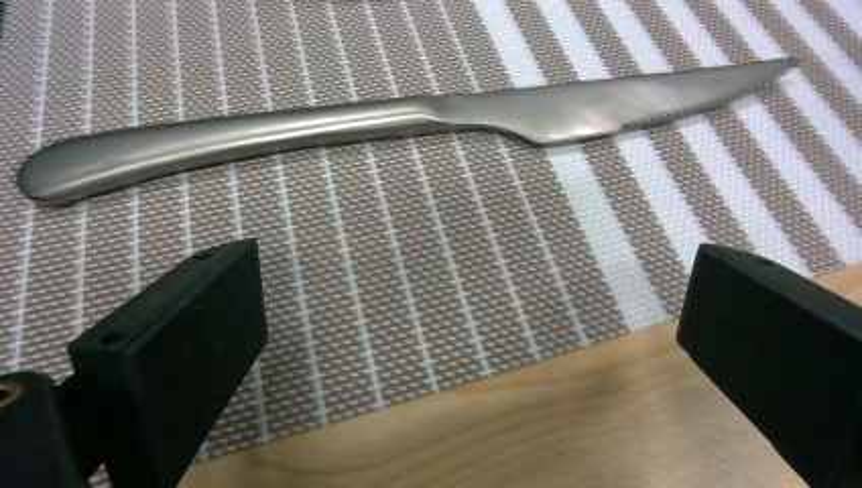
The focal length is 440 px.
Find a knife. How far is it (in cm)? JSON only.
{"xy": [84, 167], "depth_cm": 11.5}
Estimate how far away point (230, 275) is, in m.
0.08
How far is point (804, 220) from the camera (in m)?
0.13
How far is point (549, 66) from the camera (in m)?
0.15
